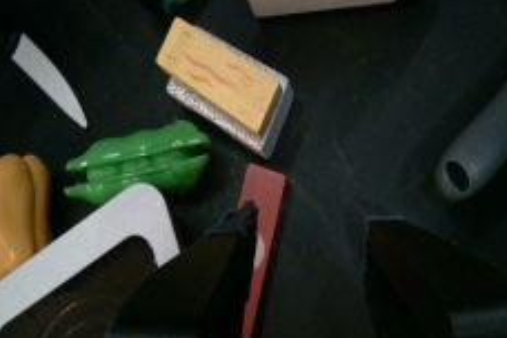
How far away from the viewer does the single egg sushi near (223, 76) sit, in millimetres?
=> Approximately 200 millimetres.
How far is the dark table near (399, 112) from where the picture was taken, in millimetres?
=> The dark table near (399, 112) sits about 205 millimetres away.
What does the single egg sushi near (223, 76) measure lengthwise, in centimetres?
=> 8.2 centimetres end to end.
